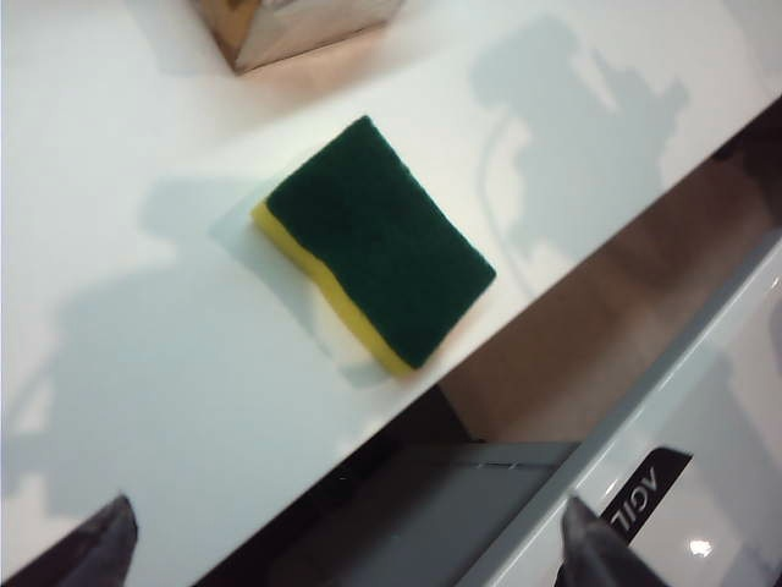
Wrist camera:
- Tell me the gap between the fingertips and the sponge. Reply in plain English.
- Around 6.9 inches to the sponge.
